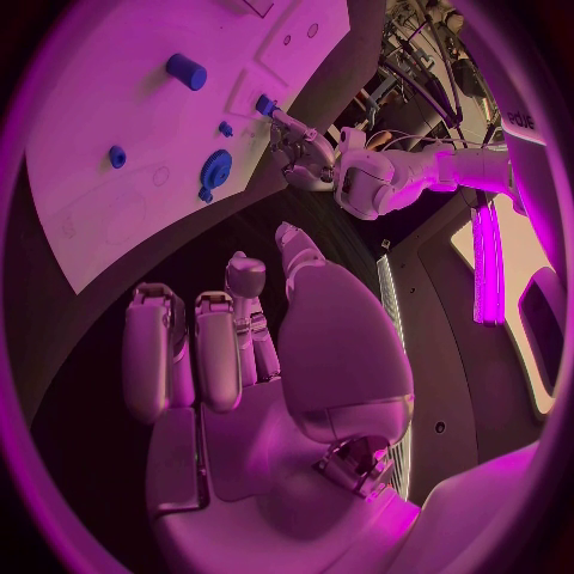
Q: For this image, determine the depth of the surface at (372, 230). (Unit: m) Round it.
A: Roughly 2.43 meters.
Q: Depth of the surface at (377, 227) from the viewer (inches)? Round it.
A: Roughly 94 inches.
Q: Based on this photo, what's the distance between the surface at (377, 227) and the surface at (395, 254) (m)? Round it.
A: Roughly 0.47 meters.
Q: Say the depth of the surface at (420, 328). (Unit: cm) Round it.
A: Roughly 124 centimeters.
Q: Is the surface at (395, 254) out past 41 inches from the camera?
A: Yes.
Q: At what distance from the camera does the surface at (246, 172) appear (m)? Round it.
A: Roughly 0.33 meters.
